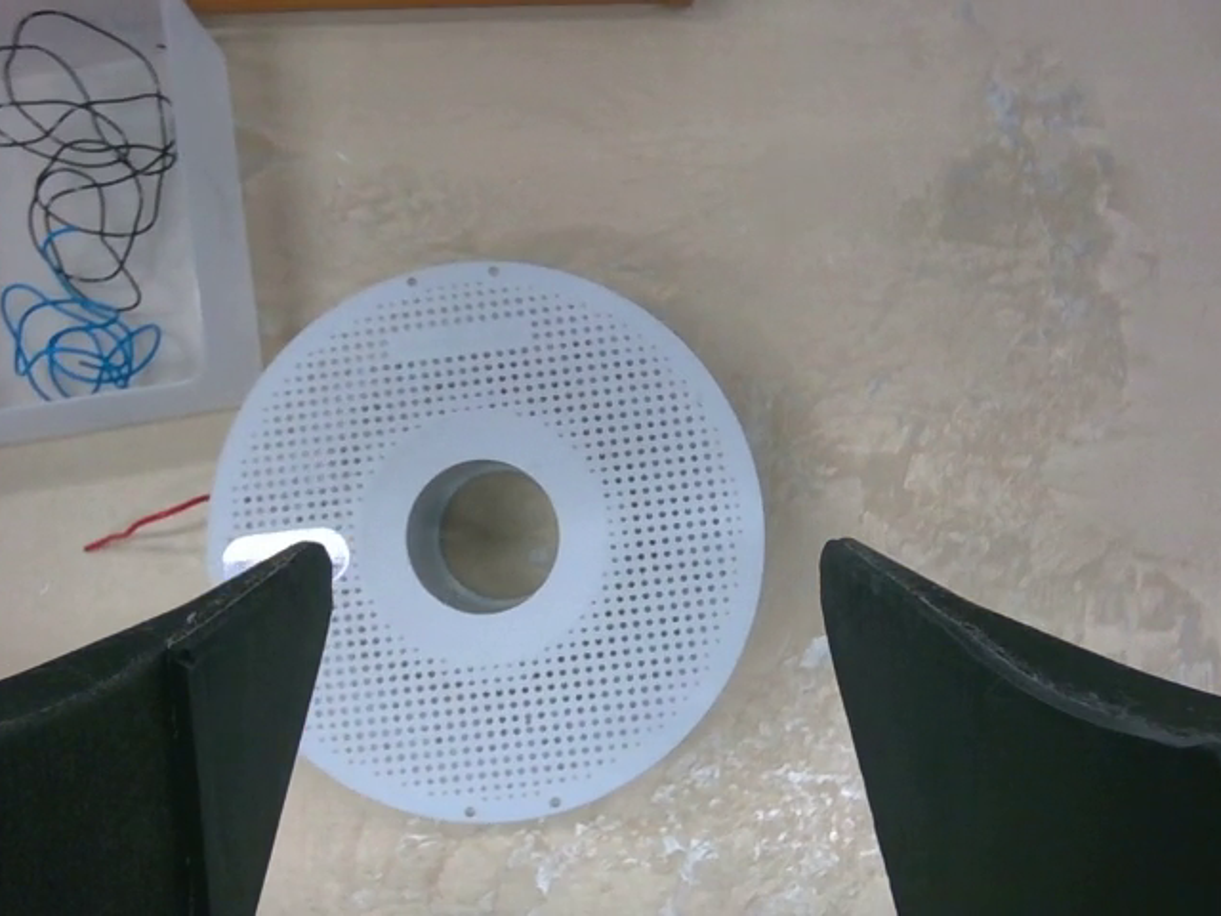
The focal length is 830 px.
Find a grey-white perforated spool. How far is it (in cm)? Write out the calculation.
Position in the image: (491, 716)
Edges: (370, 288), (618, 785)
Size in the image = √((618 - 370)² + (785 - 288)²) = 555 px
Physical size ≈ 19.8 cm
Distance = focal length · physical size / size in the image = 830 · 19.8 / 555 = 29.6 cm
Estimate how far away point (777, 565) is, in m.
0.357
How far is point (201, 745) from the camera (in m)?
0.099
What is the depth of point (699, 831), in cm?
35.0
